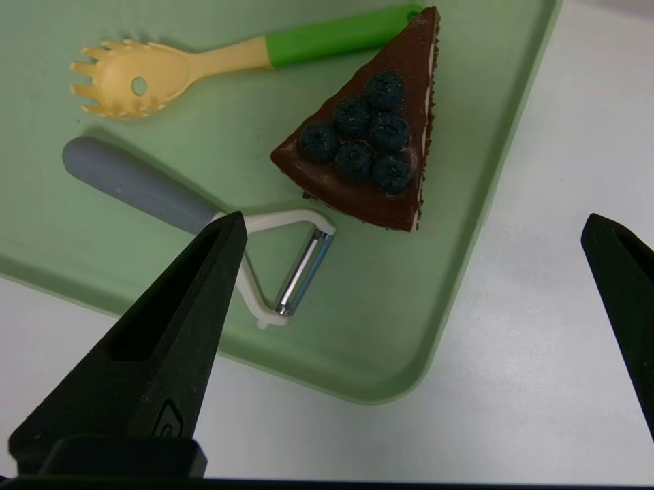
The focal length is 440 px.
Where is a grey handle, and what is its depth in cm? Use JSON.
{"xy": [99, 164], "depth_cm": 22.1}
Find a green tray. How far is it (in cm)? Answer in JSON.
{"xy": [30, 225], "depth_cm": 25.3}
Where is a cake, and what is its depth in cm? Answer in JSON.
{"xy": [353, 154], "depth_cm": 17.8}
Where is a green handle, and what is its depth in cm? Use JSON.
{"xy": [362, 31], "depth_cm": 20.7}
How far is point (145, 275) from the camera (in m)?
0.251
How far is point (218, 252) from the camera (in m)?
0.100
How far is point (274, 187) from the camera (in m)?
0.235
